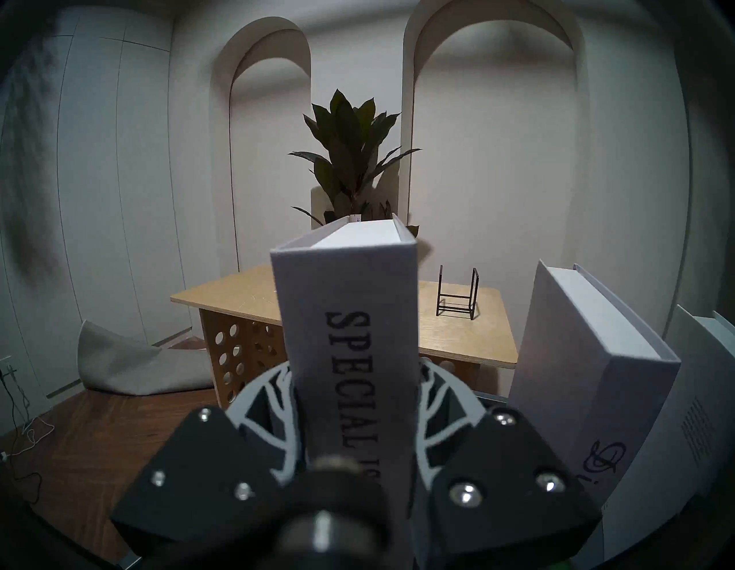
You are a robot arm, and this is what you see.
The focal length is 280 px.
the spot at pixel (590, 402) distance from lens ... 0.08m
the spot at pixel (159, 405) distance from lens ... 1.43m
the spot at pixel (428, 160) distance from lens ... 1.40m
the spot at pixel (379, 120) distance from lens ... 1.15m
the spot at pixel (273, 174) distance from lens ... 1.77m
